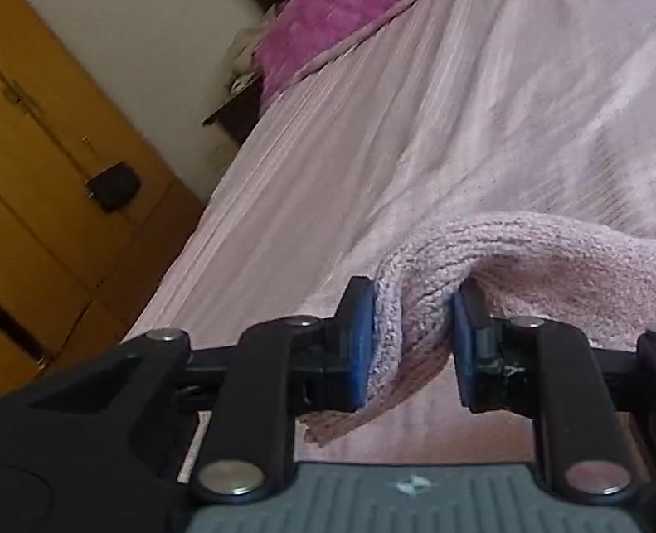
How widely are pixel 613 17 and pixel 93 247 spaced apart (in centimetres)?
224.3

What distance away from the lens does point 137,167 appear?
273.9 centimetres

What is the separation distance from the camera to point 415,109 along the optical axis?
792mm

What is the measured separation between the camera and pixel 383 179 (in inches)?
27.39

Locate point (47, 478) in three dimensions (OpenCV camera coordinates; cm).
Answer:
(-3.1, 2.5, 6.1)

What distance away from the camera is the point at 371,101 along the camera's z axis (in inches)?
39.75

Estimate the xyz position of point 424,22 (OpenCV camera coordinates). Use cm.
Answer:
(18.5, -48.0, 114.6)

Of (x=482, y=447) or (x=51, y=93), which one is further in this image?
(x=51, y=93)

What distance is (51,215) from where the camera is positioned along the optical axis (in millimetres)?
2295

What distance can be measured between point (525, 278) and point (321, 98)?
3.877 ft

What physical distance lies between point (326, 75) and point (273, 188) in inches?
19.39

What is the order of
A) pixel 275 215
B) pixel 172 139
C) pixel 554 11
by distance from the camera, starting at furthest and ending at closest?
pixel 172 139
pixel 275 215
pixel 554 11

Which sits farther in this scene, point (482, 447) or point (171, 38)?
point (171, 38)

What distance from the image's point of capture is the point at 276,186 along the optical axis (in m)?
1.03

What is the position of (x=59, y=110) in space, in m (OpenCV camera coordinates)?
(-1.198, -0.626, 2.484)

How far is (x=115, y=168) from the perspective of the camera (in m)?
2.58

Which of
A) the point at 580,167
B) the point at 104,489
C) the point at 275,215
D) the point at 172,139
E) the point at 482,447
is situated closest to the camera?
the point at 104,489

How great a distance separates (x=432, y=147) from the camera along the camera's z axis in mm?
648

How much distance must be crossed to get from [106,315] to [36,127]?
2.731 ft

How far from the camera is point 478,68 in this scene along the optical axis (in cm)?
71.9

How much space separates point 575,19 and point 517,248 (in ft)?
1.95

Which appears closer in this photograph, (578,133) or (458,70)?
(578,133)

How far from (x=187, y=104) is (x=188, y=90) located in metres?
0.07
